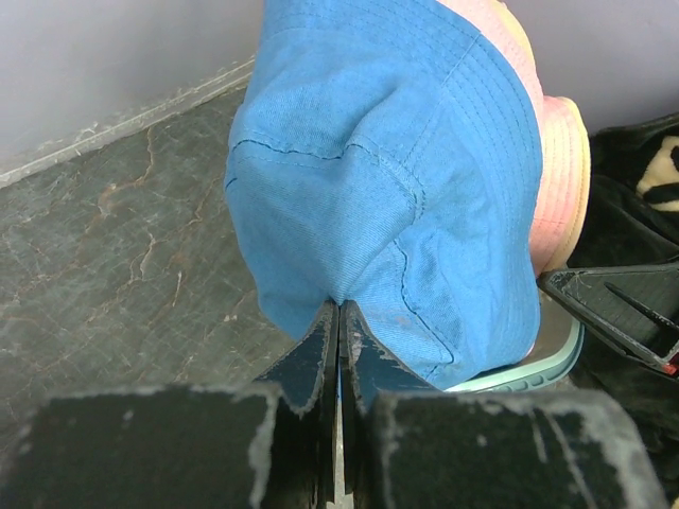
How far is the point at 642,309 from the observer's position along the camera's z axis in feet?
0.846

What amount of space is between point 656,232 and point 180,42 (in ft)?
1.657

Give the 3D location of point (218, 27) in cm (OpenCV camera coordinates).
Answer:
(-12.2, -21.7, 39.2)

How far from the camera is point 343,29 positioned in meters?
0.200

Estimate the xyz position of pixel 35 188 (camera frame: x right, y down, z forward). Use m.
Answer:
(-0.278, -0.059, 0.366)

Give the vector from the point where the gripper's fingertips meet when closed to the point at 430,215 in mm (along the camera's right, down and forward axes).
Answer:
(40, -36, 34)

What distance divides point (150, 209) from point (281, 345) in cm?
18.2

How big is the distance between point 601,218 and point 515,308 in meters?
0.270

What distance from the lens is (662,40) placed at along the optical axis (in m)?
0.464

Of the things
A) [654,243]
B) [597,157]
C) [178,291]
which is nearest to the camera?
[178,291]

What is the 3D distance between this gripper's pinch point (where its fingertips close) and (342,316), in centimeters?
2.4

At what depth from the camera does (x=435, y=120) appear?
0.603 ft

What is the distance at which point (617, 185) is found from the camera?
0.444 metres

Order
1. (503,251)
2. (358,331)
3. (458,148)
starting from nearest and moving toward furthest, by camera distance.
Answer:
(358,331) → (458,148) → (503,251)

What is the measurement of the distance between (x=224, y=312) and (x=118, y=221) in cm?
13.0

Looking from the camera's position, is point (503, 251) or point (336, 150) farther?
point (503, 251)

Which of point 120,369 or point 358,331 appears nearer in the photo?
point 358,331

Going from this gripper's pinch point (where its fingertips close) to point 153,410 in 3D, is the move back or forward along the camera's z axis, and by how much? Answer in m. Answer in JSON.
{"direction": "back", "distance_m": 0.117}

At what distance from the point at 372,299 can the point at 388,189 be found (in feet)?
0.139

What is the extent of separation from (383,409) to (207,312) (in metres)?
0.377

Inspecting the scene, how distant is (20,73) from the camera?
0.961 ft

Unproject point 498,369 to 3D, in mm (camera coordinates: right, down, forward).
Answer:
(99, 76, 270)

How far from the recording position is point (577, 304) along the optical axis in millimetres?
269

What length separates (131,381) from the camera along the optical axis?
1.134ft

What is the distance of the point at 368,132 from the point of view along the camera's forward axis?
160 millimetres

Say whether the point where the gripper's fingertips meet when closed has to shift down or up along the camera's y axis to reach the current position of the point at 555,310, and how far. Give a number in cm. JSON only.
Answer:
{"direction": "down", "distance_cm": 2.5}

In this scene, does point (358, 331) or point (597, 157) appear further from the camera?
point (597, 157)
